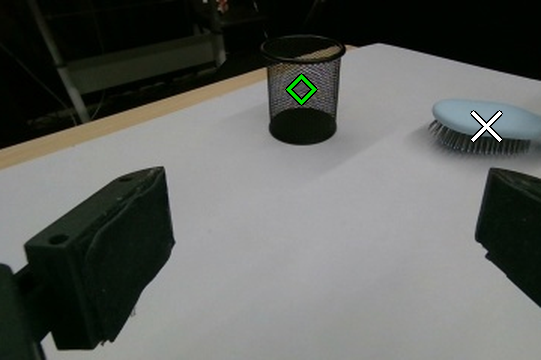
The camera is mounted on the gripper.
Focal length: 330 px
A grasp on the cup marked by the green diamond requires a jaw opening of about 2.9 inches.
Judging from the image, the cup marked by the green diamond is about 5.1 inches long.
